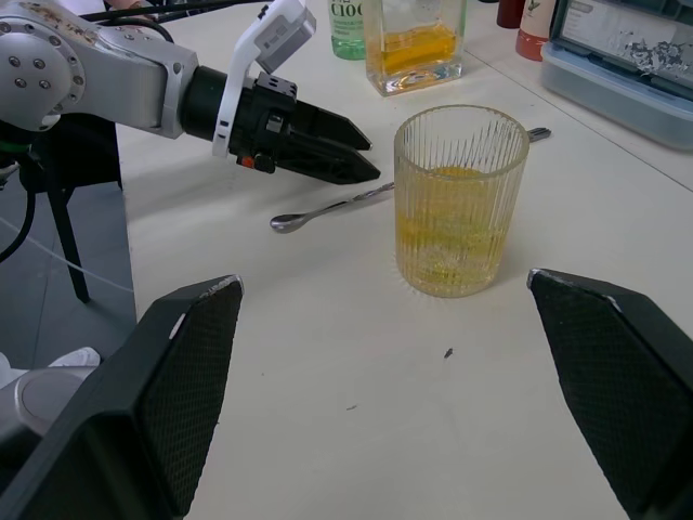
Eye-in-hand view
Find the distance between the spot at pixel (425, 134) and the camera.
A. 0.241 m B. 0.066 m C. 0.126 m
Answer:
A
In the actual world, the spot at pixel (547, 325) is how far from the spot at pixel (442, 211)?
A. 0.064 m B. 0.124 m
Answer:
B
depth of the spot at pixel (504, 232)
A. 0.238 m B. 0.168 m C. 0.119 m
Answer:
A
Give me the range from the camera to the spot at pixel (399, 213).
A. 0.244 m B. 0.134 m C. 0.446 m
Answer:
A
